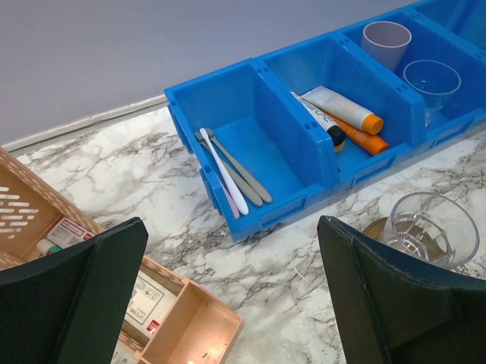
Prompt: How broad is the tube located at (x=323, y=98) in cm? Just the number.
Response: 3.5

